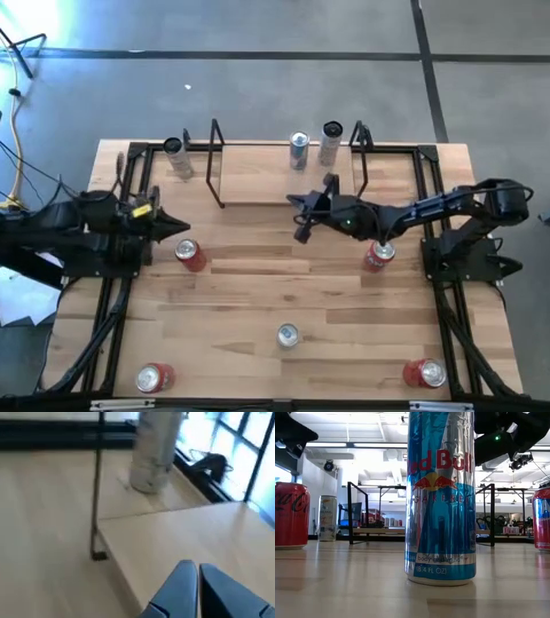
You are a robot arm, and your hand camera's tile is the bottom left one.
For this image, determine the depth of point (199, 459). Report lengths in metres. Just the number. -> 0.574
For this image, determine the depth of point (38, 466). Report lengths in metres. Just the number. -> 0.502
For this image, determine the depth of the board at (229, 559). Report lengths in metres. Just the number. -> 0.328
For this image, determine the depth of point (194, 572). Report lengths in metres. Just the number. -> 0.092
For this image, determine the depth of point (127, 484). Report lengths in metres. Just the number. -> 0.502
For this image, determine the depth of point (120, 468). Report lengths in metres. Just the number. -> 0.537
